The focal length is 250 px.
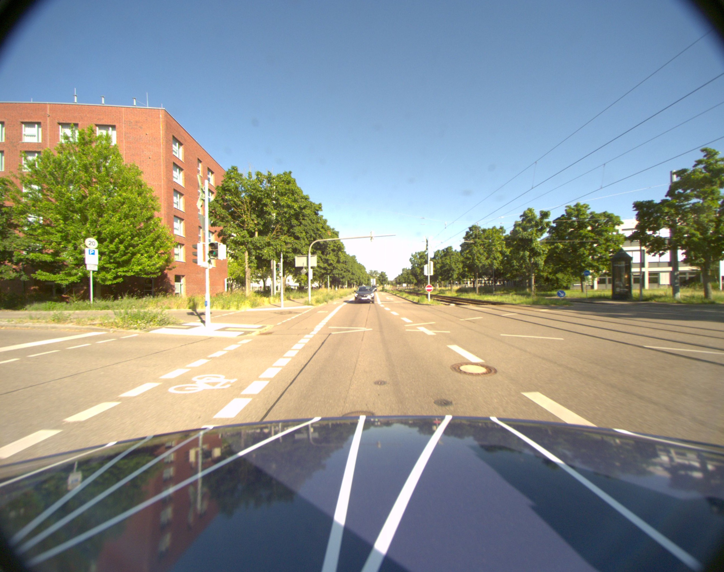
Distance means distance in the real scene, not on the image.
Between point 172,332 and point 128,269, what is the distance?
14603 millimetres

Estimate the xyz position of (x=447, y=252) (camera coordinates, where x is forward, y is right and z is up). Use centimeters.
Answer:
(4478, 1485, 643)

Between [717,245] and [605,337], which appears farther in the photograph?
[717,245]

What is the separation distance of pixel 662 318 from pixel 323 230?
25.2 metres

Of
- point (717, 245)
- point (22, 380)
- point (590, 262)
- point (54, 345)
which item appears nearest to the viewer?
point (22, 380)

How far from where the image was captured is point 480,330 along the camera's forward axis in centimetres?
943

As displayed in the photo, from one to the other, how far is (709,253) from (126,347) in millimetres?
35794

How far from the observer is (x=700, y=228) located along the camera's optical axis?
19992mm

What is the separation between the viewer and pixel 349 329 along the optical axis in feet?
32.8

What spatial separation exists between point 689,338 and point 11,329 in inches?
851

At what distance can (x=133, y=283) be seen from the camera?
27102mm

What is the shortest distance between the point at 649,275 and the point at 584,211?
37.8 meters

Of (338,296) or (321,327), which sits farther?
(338,296)

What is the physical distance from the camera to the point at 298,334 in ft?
30.4

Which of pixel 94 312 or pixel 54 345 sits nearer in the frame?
pixel 54 345

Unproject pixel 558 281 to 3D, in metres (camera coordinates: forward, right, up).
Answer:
(47.56, 36.57, 1.45)

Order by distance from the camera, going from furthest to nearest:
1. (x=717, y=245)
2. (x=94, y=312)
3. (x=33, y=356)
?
(x=717, y=245), (x=94, y=312), (x=33, y=356)

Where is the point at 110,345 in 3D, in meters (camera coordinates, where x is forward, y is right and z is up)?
(7.27, -7.23, -1.61)

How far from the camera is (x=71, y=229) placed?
54.6ft

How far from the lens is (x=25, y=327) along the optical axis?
889cm

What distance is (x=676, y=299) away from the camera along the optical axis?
71.5ft

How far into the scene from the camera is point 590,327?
9.54m

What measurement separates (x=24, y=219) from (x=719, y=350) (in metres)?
30.8
